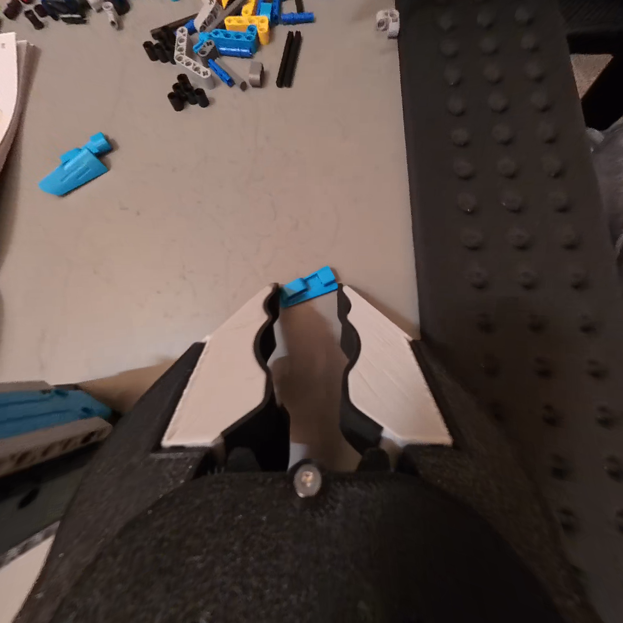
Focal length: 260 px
Find which of the surface at [487, 89] and the surface at [353, 361] lies farther from the camera. Return JSON. Answer: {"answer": "surface at [487, 89]"}
The black studded plate seen at [505, 202] — depth? Report lengths in cm. A rough figure will do. Return JSON. Answer: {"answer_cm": 14}
Under 9 cm from the camera, the surface at [421, 323]? Return JSON. Answer: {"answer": false}
What distance is the surface at [450, 314] from the camera at? Report lengths in cm. A rough figure will do. Return JSON. Answer: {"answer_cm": 14}
how much deeper in the frame is the surface at [204, 156] than the surface at [582, 462]
Report lengths in cm. A rough figure will do. Return JSON. Answer: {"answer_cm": 6}
